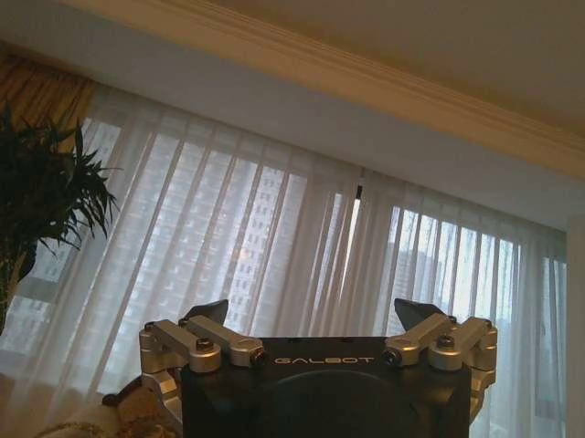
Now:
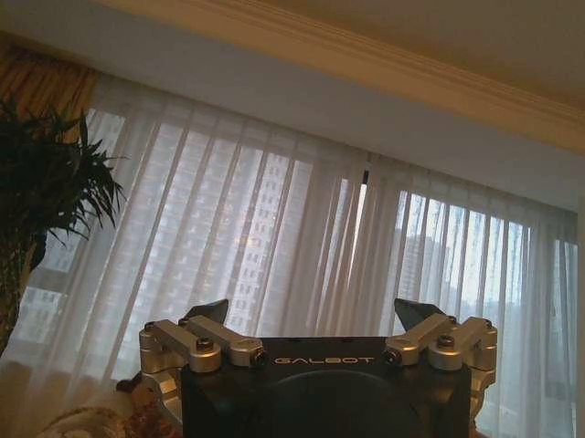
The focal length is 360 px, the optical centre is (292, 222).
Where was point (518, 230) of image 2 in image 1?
[509, 247]
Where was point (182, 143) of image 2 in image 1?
[177, 154]
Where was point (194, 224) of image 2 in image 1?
[187, 234]
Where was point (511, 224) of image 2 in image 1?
[502, 241]
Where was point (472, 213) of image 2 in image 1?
[463, 229]
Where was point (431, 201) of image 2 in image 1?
[424, 217]
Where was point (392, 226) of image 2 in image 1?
[385, 241]
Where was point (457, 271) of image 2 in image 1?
[448, 286]
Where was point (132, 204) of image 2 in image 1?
[125, 212]
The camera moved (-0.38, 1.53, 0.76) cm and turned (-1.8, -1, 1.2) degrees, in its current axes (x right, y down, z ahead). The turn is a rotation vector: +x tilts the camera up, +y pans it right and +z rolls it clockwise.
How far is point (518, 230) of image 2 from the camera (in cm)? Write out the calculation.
In image 1: (509, 247)
Lens distortion: small
Without the rotation = (509, 247) rotated by (1.8, 1, -1.2) degrees = (518, 231)
Parallax in y = 231 - 230 = 1 px, too small to triangulate
Depth ≈ 277.2 cm
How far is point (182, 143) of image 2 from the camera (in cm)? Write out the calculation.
In image 1: (177, 154)
Lens distortion: small
Without the rotation = (177, 154) rotated by (1.8, 1, -1.2) degrees = (182, 145)
Parallax in y = 145 - 143 = 2 px, too small to triangulate
Depth ≈ 241.9 cm
